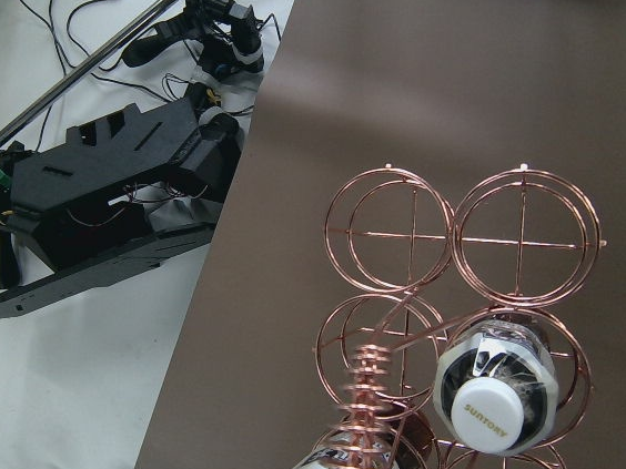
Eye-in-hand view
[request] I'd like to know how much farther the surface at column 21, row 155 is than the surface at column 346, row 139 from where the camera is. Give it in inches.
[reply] 5.5 in
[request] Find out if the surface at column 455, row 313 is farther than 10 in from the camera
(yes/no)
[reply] yes
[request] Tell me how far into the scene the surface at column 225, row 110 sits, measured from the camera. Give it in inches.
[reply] 29.6 in
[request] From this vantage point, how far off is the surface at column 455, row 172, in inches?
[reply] 21.9 in
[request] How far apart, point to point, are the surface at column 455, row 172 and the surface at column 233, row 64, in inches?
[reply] 14.0 in
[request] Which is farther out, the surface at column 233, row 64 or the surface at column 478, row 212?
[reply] the surface at column 233, row 64
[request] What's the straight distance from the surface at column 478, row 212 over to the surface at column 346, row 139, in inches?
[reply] 6.6 in
